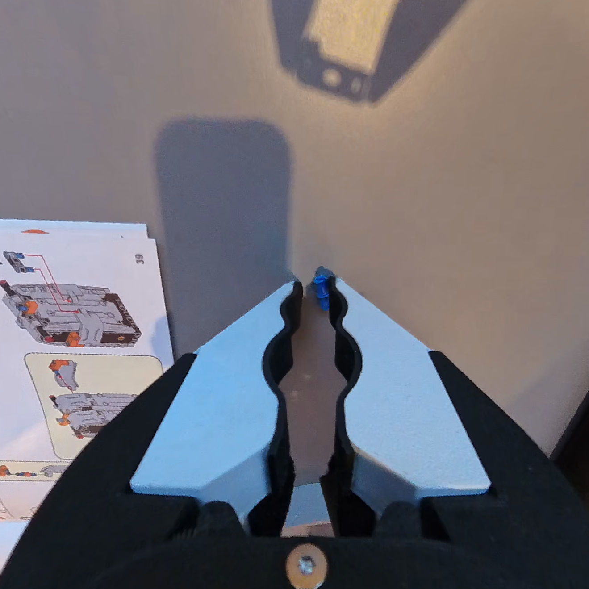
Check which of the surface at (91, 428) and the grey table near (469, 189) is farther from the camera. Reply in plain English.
Of the surface at (91, 428) and the grey table near (469, 189), the more distant from the viewpoint is the surface at (91, 428).
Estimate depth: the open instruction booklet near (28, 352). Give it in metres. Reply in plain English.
Relative to the camera, the open instruction booklet near (28, 352) sits at a depth of 0.169 metres.
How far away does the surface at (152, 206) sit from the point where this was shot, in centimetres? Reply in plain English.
Relative to the camera, the surface at (152, 206) sits at a depth of 14.1 centimetres.
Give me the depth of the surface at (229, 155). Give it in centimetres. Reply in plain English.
The surface at (229, 155) sits 13.3 centimetres from the camera.
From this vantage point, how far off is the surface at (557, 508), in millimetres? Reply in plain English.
The estimated depth of the surface at (557, 508) from the camera is 55 millimetres.
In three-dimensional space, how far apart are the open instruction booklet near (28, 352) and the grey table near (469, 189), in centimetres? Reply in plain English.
The 3D distance between the open instruction booklet near (28, 352) and the grey table near (469, 189) comes to 20.0 centimetres.
